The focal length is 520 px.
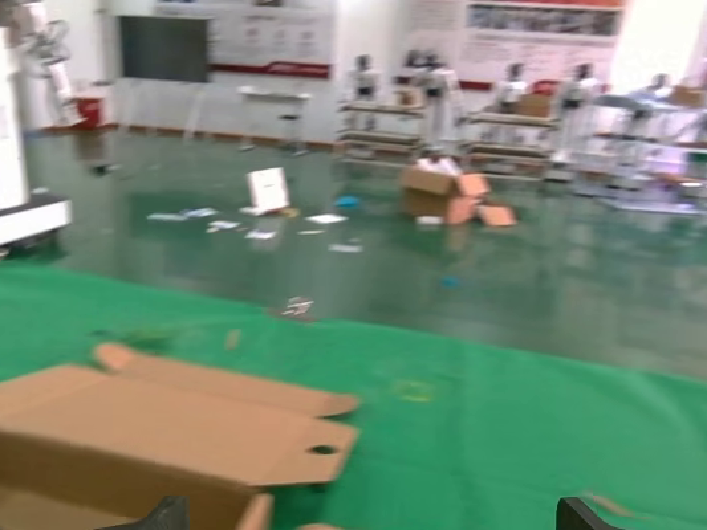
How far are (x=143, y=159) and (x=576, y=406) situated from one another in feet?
19.642

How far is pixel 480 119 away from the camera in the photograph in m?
5.451

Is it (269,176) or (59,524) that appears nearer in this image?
(59,524)

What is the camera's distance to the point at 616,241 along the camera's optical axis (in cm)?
413.3

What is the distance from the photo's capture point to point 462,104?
18.354 feet

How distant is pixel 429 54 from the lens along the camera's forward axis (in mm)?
5524

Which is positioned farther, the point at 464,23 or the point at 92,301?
the point at 464,23

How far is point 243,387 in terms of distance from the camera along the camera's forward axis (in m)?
0.567

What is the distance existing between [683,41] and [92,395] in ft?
19.362

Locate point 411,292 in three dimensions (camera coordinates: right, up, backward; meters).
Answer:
(0.334, -0.159, -3.003)

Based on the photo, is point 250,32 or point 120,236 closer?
point 120,236

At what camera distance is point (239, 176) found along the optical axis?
17.476 ft

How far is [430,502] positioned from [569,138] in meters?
5.517

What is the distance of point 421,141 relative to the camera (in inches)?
223.67

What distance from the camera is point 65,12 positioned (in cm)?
595.8

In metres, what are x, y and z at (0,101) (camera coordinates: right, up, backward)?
(-1.879, 0.873, -2.732)

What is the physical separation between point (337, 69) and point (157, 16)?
7.449ft

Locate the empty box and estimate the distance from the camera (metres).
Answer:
[179,423], 0.459 metres
